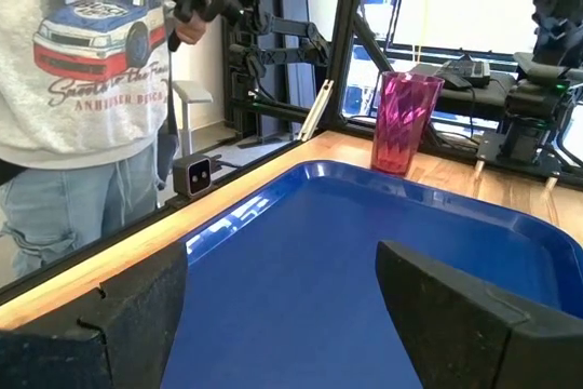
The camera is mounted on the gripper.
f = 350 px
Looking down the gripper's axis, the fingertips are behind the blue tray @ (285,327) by 14 cm.
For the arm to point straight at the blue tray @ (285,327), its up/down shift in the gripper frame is 15 cm down.
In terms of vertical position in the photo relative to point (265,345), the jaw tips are further up.
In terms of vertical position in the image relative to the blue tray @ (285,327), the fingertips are further up.
